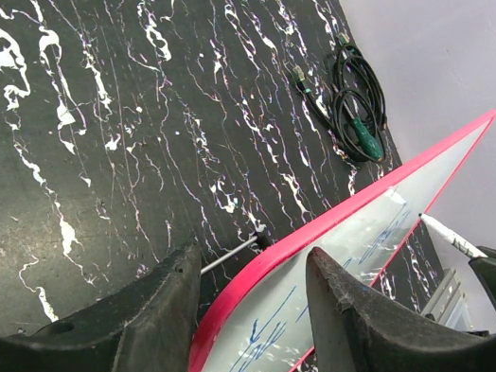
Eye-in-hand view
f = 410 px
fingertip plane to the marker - 120 mm
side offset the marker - 172 mm right
